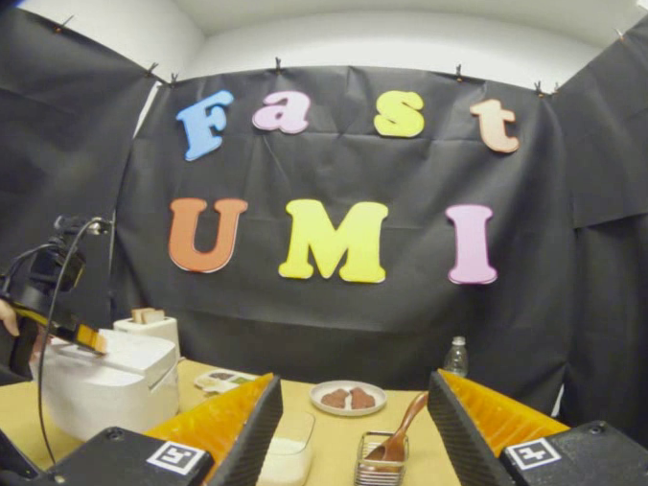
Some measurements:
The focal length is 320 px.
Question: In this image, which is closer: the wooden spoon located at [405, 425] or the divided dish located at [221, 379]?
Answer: wooden spoon

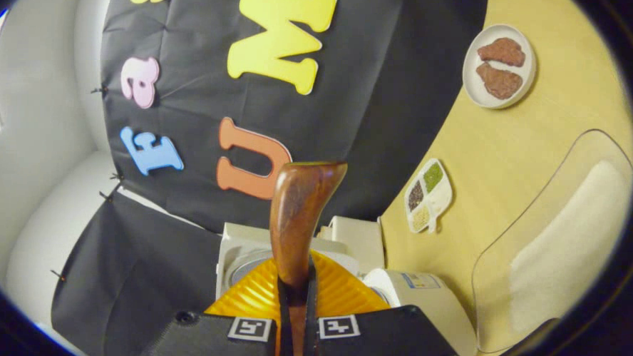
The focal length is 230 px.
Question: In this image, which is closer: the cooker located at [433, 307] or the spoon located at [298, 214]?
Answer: spoon

